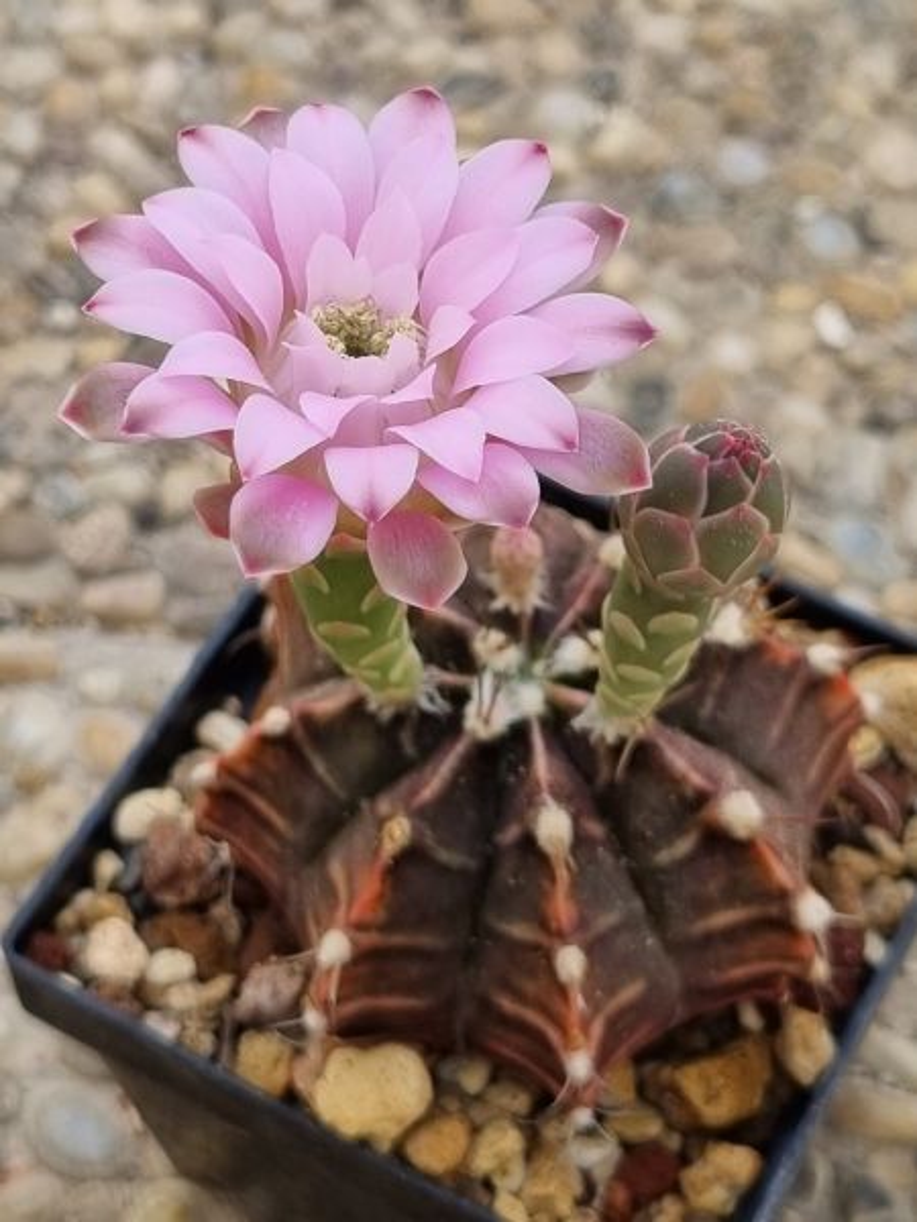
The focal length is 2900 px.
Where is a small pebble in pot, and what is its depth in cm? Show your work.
Pixel: (371, 1092)
Edges: (310, 1100), (430, 1084)
Apparent size = √((430 − 310)² + (1100 − 1084)²) = 121 px
True size ≈ 1.1 cm
Distance = focal length × true size ÷ apparent size = 2900 × 1.1 ÷ 121 = 26.4 cm
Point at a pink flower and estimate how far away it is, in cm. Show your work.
Pixel: (363, 337)
Edges: (86, 263), (640, 442)
Apparent size = √((640 − 86)² + (442 − 263)²) = 582 px
True size ≈ 4.0 cm
Distance = focal length × true size ÷ apparent size = 2900 × 4.0 ÷ 582 = 19.9 cm
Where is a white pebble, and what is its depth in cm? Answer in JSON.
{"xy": [145, 813], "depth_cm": 27.8}
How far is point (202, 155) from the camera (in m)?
0.21
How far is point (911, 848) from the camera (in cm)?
27.4
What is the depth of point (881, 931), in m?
0.27
